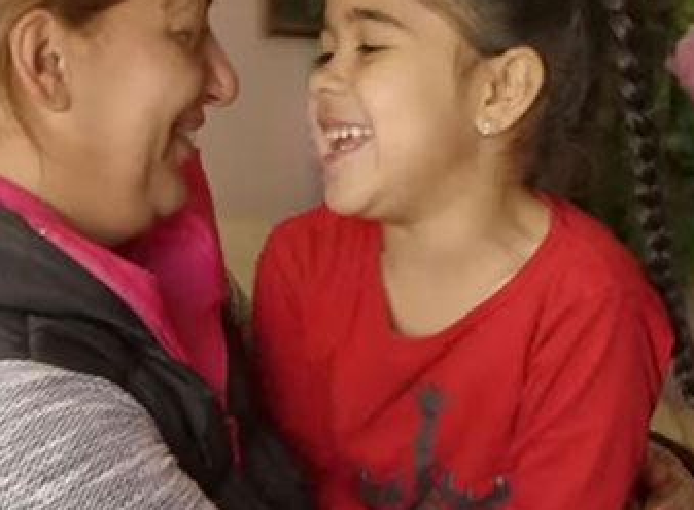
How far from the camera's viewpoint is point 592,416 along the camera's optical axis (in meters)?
1.23

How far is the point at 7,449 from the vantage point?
33.0 inches

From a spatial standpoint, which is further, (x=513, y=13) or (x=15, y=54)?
(x=513, y=13)

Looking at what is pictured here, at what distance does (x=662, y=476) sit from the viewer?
1.39 metres

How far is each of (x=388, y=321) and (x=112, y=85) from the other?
43 centimetres

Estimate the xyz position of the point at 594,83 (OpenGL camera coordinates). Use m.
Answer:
(0.23, 0.16, -1.45)

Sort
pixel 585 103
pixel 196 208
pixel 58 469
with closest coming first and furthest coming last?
pixel 58 469, pixel 196 208, pixel 585 103

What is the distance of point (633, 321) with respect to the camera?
50.3 inches

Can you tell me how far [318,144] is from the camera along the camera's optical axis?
4.51 ft

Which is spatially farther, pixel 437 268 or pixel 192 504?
pixel 437 268

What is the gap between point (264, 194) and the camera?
2348 millimetres

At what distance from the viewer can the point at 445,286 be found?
135cm

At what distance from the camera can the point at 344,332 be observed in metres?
1.36

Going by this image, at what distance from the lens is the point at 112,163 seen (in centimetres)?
102

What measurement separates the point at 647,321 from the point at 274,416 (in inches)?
13.1

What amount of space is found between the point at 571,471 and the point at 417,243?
0.86 ft

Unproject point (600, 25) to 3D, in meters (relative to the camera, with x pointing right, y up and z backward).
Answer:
(0.24, 0.22, -1.46)

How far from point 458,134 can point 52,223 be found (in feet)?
1.58

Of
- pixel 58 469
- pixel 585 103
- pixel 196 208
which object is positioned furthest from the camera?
pixel 585 103

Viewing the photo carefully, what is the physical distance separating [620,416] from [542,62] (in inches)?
13.1

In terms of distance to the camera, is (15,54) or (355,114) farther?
(355,114)

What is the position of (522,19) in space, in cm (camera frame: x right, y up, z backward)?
(15, 21, -137)

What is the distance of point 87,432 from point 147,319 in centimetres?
13
